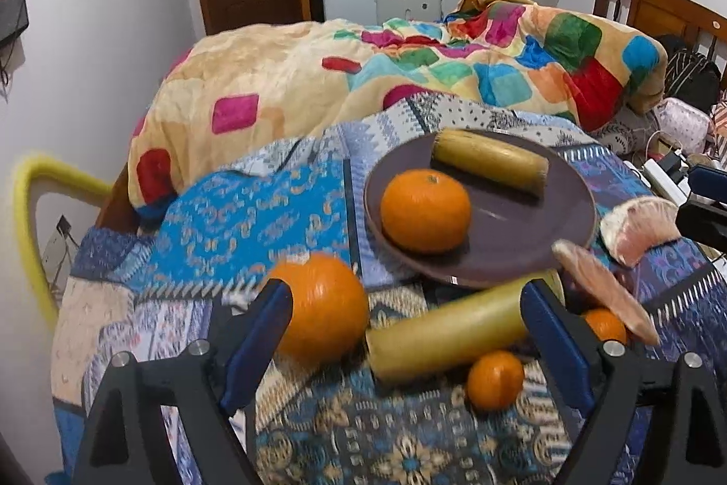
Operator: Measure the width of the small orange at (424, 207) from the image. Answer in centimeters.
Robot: About 5.9 cm
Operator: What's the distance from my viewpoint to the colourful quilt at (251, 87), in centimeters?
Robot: About 51.2 cm
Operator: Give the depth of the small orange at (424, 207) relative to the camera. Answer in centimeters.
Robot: About 19.6 cm
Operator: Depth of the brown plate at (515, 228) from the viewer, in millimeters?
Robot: About 240 mm
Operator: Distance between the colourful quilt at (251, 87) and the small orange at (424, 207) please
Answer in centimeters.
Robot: About 48.6 cm
